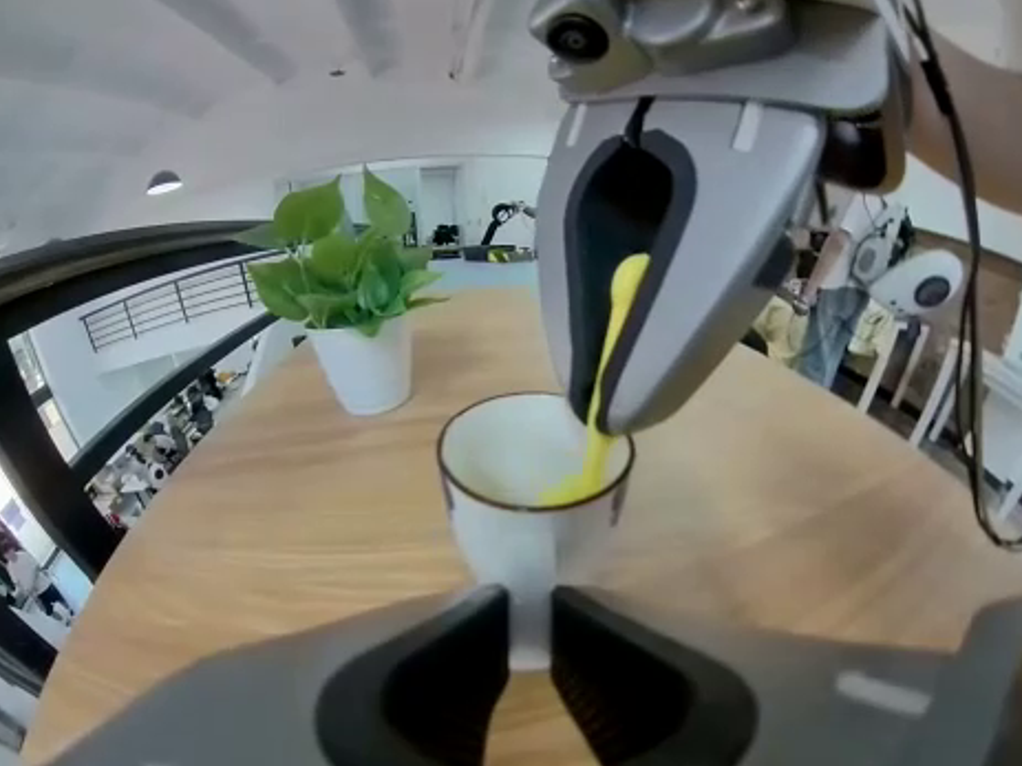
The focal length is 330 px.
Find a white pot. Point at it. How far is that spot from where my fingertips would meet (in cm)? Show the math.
Where the fingertips would meet: at (543, 574), depth: about 11.0 cm
White pot: at (367, 371), depth: about 30.5 cm
Ahead = object depth - fingertip depth = 30.5 - 11.0 = 19.5 cm
Right of the fingertips: about -15.6 cm
Down from the fingertips: about -10.1 cm
Distance = sqrt(ahead^2 + right^2 + down^2) = sqrt(19.5^2 + (-15.6)^2 + (-10.1)^2) = 26.9 cm
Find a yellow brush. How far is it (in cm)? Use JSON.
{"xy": [579, 486], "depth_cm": 13.0}
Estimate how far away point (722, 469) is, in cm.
25.6
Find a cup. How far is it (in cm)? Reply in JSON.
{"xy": [504, 451], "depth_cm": 15.4}
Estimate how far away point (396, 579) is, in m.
0.178
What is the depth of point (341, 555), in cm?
19.1
